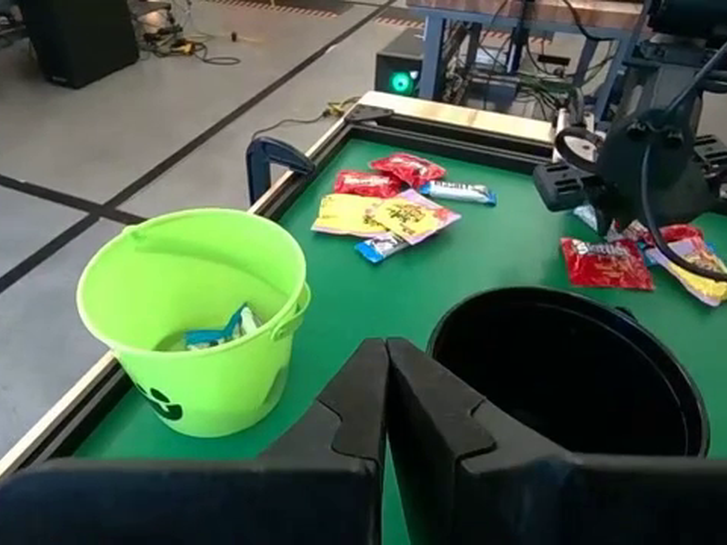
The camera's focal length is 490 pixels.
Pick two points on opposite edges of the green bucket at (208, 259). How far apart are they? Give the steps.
Physical span ≈ 13.8 cm
Opposite edges: (129, 375), (294, 241)
Span in pixels = √((294 − 129)² + (375 − 241)²) = 213 px
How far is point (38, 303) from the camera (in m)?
1.65
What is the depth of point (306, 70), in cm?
335.7
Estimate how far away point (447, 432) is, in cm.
6.5
